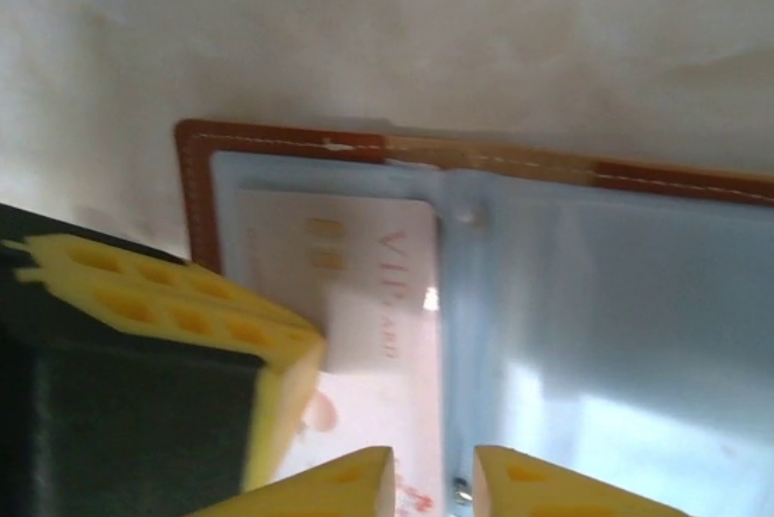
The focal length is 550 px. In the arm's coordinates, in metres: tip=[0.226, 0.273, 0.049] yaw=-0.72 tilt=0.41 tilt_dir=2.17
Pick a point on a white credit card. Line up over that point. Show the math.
White credit card: at (345, 261)
Spot straight below the gripper: (491, 375)
Offset right in the picture ~ -0.035 m
Offset up in the picture ~ 0.023 m
Picture right, in the arm's axes = (cos(yaw), sin(yaw)) = (cos(-0.72), sin(-0.72)) = (0.752, -0.659)
Picture up, in the arm's axes = (-sin(yaw), cos(yaw)) = (0.659, 0.752)
Move = offset right * picture right + offset up * picture up = -0.035 * (0.752, -0.659) + 0.023 * (0.659, 0.752) = (-0.011, 0.040) m
New position = tip + move = (0.226, 0.273) + (-0.011, 0.040) = (0.215, 0.313) m
Distance to move = sqrt((-0.011)**2 + 0.040**2) = 0.041 m
Lined up before the move (within 0.02 m)? 0.041 >= 0.02, so no
